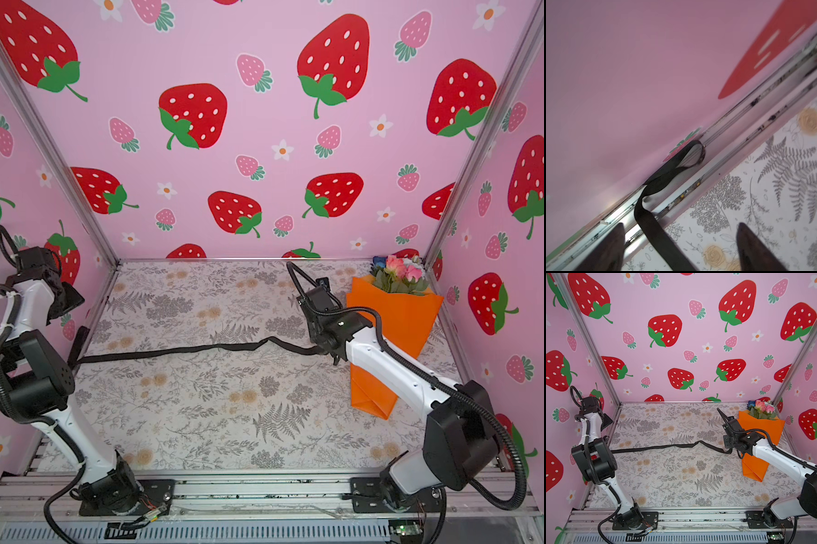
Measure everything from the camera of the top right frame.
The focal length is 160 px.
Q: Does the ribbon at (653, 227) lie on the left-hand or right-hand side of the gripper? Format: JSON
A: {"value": "left"}
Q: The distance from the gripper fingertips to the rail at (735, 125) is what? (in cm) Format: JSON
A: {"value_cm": 22.6}
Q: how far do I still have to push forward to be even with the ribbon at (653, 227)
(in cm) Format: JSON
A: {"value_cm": 9.5}
